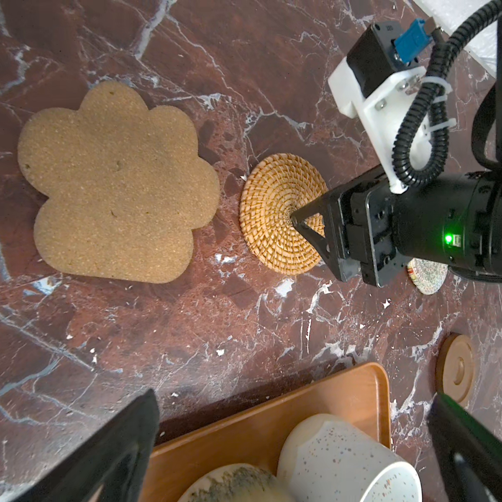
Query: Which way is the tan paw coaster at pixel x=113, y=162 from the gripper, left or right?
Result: left
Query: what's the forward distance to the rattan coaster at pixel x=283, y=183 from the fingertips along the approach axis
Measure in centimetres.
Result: 19.8
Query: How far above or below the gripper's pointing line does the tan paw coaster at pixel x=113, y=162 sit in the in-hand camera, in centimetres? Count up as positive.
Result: 5.2
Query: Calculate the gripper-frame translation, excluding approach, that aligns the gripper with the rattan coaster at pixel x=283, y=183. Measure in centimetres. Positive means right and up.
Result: [-0.5, 2.2]
